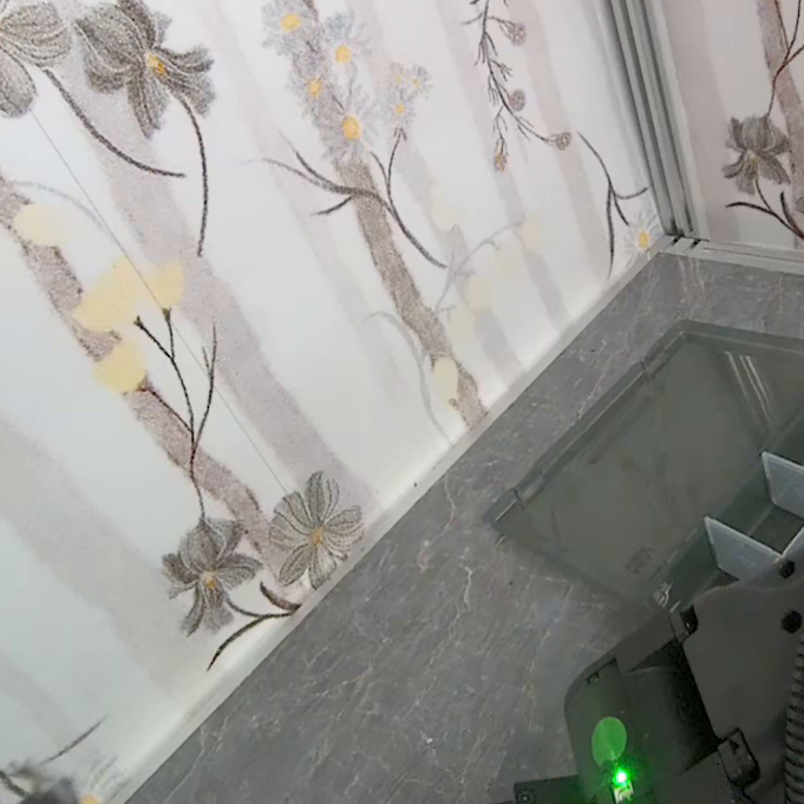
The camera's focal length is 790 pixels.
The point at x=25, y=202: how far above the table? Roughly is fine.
approx. 38 centimetres

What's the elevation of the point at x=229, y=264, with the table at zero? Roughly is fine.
approx. 26 centimetres

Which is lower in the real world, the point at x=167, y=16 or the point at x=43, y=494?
the point at x=43, y=494

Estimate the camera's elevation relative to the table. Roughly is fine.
approx. 51 centimetres

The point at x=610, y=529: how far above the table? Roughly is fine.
approx. 0 centimetres

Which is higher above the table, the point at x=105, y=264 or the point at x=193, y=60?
the point at x=193, y=60

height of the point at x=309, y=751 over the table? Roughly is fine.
approx. 0 centimetres

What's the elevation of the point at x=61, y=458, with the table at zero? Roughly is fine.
approx. 22 centimetres

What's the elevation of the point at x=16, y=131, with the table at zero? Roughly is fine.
approx. 42 centimetres

